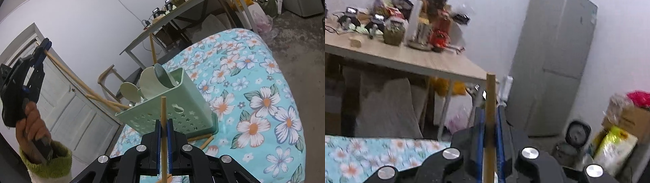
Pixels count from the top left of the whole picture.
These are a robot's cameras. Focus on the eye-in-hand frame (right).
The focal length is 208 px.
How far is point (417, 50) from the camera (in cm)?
116.3
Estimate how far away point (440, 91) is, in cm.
181.1
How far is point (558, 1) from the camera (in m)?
2.009
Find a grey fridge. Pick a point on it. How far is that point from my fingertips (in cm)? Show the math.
Where the fingertips would meet: pixel (485, 118), depth ≈ 13.1 cm
Grey fridge: pixel (553, 59), depth ≈ 202.5 cm
Ahead = object depth − fingertip depth = 202.5 − 13.1 = 189.4 cm
Right of the fingertips ≈ 68.2 cm
Down from the fingertips ≈ -8.0 cm
Total distance = √(ahead² + right² + down²) = √(189.4² + 68.2² + (-8.0)²) = 201.5 cm
